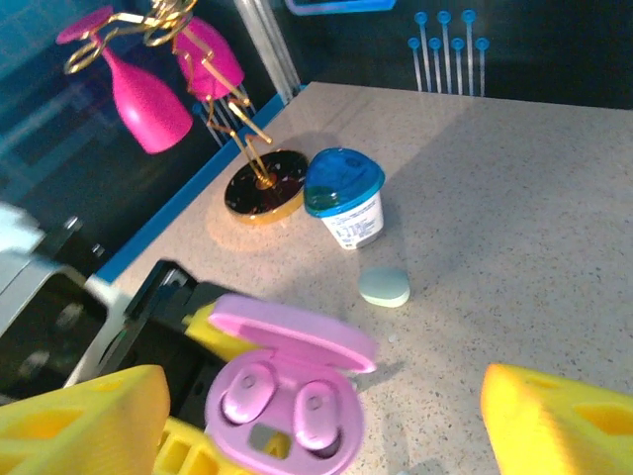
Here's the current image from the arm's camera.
Side offset from my fingertips to the blue-lidded cup @ [346, 198]?
right by 2.9 cm
my fingertips and the mint pebble-shaped case @ [385, 287], less than 50 cm apart? Write 1 for yes and 0 for no.
1
With 40 cm more along my pointing direction, would I still be short of the blue-lidded cup @ [346, 198]? Write 1 for yes and 0 for no.
0
